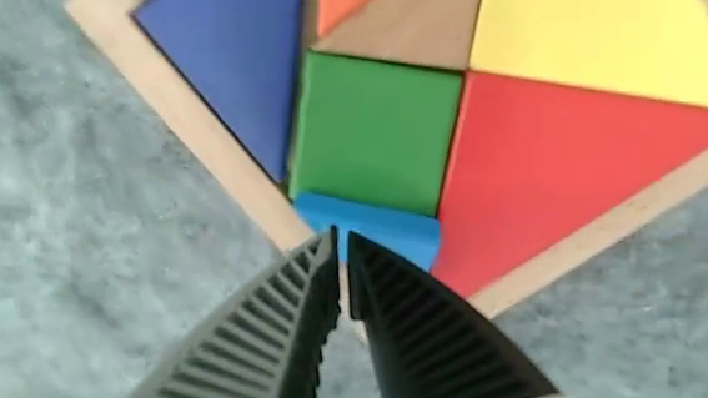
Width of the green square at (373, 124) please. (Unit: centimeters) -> About 3.6 cm.
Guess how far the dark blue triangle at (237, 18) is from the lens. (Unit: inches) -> Roughly 4.8 in from the viewpoint.
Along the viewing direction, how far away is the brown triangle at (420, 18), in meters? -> 0.123 m or so.
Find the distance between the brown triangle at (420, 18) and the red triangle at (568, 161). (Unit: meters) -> Around 0.049 m.
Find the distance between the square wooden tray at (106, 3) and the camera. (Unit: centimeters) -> It's roughly 12.2 cm from the lens.
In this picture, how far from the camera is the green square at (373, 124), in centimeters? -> It's roughly 13.2 cm from the lens.
